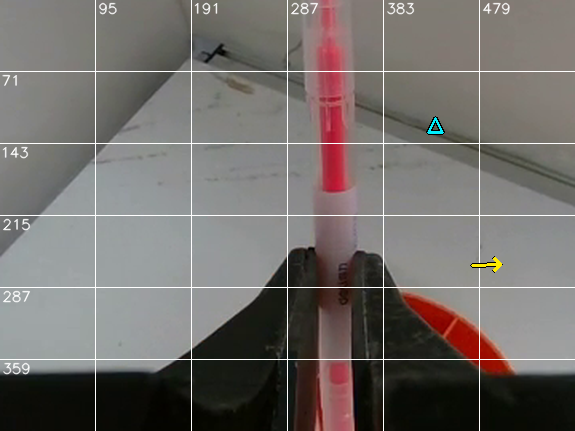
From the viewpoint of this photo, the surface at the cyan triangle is 50.3 centimetres away.
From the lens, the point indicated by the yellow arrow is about 41.6 centimetres away.
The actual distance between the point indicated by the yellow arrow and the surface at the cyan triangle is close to 14.0 centimetres.
